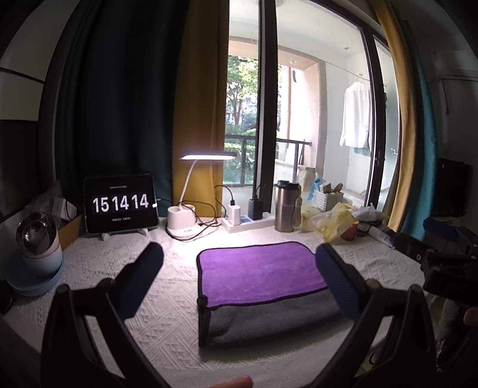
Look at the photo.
Q: The power strip stays put; if you carried the tablet clock there, would you move it right or left across the image?
A: Right.
Q: With the gripper camera view in mind, would the steel tumbler be wider than 100 mm? Answer yes or no.
A: No.
Q: Hey, the place where the lit desk lamp at (x=206, y=156) is: how would the steel tumbler at (x=287, y=205) have to move to get there, in the camera's left/right, up/down and forward/back? (in millimetres)
A: Left: 230 mm, up: 127 mm, back: 135 mm.
Q: In image coordinates, must the lit desk lamp move up or down to reach the power strip?
A: Down.
Q: Depth from the camera, the power strip as reference: is the folded towel at (x=260, y=275) closer or farther?
A: Closer.
Q: Imagine someone sliding the tablet clock over to the folded towel at (x=260, y=275). Right or left, in the image?
A: Right.
Q: On the screen, to get to the folded towel at (x=260, y=275), which vertical direction does the tablet clock need to take?
A: Down.
